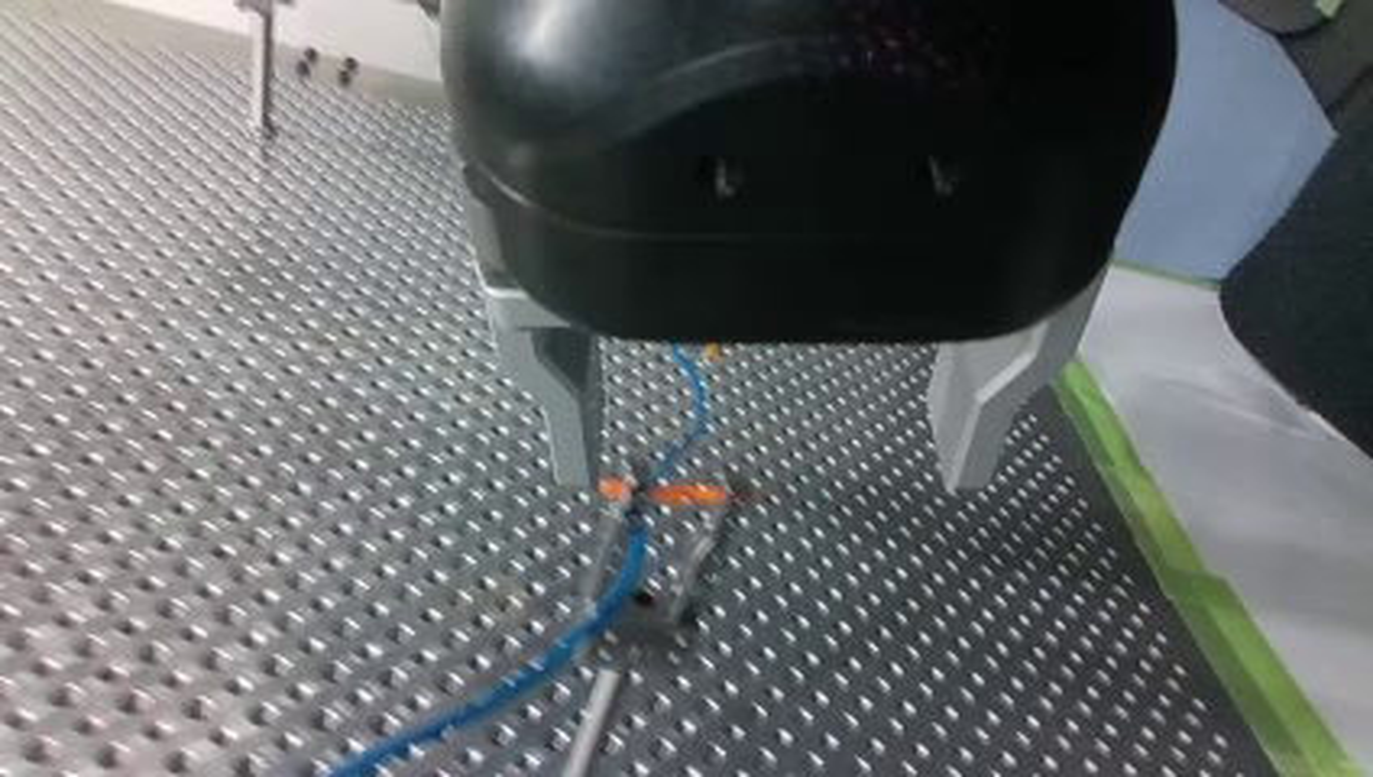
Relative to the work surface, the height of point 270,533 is 0.000 m.
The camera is 0.312 m above the work surface.
